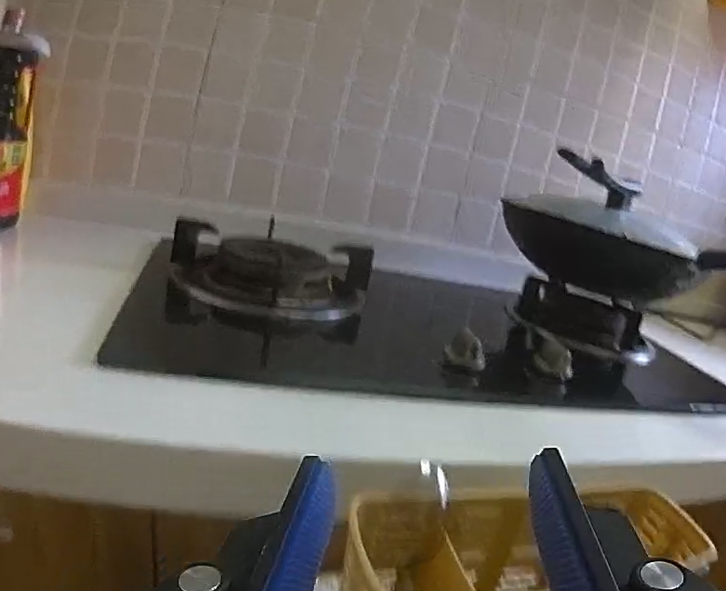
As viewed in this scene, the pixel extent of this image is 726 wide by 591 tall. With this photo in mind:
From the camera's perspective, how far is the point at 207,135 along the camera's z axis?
839 millimetres

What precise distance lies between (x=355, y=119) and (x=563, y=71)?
388mm

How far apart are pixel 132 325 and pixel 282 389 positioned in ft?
0.49

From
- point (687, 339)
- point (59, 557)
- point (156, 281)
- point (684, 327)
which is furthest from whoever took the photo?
point (684, 327)

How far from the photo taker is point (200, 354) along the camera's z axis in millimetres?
442

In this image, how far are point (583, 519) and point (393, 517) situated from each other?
0.594 ft

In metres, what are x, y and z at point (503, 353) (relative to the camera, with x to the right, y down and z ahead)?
(0.149, 0.061, 0.592)

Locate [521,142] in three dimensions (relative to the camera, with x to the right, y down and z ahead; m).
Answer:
(0.273, -0.270, 0.949)

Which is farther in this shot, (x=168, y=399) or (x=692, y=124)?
(x=692, y=124)

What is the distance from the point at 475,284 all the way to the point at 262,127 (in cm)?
42.5

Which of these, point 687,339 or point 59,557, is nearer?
point 59,557

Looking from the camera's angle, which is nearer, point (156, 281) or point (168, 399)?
point (168, 399)

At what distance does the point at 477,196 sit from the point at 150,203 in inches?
21.36

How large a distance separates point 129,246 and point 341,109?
38.7cm

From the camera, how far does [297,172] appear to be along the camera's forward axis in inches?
34.91

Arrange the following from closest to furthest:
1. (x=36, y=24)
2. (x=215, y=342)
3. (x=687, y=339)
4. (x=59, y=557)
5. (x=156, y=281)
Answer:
(x=59, y=557)
(x=215, y=342)
(x=156, y=281)
(x=36, y=24)
(x=687, y=339)

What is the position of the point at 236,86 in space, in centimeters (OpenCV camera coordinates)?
(-20.0, -32.0, 82.5)

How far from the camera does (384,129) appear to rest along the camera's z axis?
89.5 cm

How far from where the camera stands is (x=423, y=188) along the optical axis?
3.080 feet

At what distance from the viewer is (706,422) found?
523 millimetres

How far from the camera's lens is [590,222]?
24.62 inches

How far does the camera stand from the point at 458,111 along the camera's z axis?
0.91 m

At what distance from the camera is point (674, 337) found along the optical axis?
0.89 m
